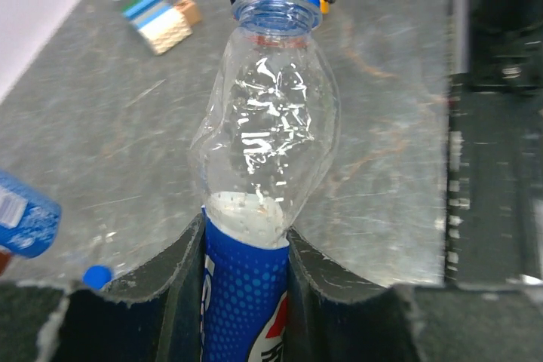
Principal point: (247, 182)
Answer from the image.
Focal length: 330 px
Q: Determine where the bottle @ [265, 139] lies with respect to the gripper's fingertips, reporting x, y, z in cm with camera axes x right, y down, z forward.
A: 0.7, -3.0, -6.2
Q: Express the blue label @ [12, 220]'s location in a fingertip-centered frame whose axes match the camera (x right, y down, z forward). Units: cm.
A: -19.2, 1.3, 11.7
